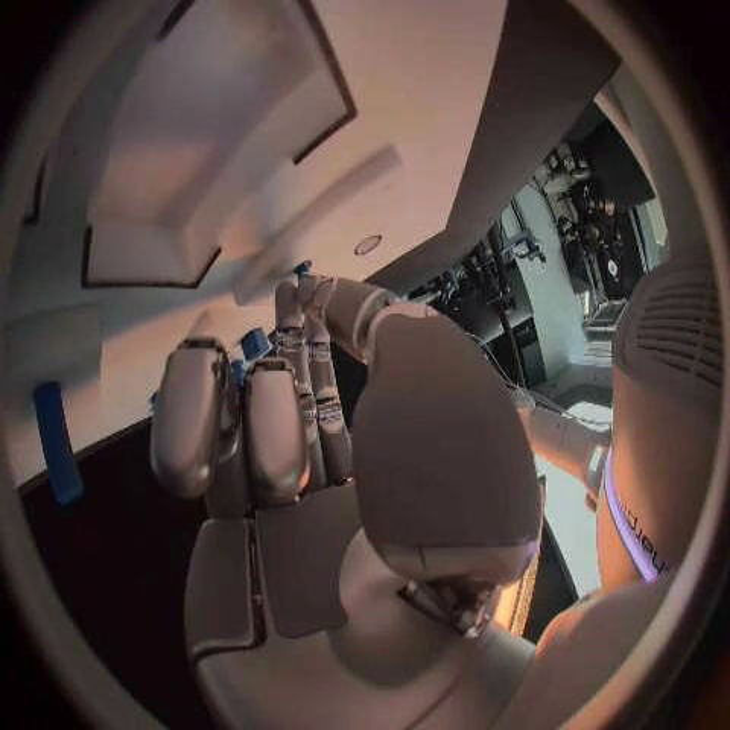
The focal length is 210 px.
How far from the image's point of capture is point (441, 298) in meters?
1.357

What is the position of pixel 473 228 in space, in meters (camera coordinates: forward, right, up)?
(0.271, 0.181, 0.174)

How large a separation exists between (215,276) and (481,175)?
0.659ft

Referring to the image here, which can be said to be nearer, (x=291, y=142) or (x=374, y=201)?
(x=291, y=142)

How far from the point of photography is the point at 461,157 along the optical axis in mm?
94

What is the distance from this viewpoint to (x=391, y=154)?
74 millimetres

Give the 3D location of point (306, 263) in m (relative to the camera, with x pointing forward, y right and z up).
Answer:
(0.117, -0.033, 0.049)

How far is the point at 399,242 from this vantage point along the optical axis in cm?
18.0

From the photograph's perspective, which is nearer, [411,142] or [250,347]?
[411,142]

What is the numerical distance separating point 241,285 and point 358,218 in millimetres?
74

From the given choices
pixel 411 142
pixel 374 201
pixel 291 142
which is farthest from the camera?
pixel 374 201

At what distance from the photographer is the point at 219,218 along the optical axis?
45 mm

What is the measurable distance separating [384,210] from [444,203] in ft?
0.245

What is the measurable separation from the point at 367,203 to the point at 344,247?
36mm

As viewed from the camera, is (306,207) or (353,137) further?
(306,207)

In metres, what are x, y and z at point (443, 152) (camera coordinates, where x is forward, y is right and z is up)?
(0.086, 0.046, 0.095)

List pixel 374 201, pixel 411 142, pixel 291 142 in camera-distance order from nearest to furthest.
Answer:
pixel 291 142
pixel 411 142
pixel 374 201

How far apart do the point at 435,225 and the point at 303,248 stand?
15.1 cm

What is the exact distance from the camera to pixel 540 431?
1.153ft

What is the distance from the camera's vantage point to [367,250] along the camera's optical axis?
151mm

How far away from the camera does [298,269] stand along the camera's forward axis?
11.7 cm

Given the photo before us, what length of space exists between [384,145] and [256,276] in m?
0.083

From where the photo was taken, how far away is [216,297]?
0.323 feet
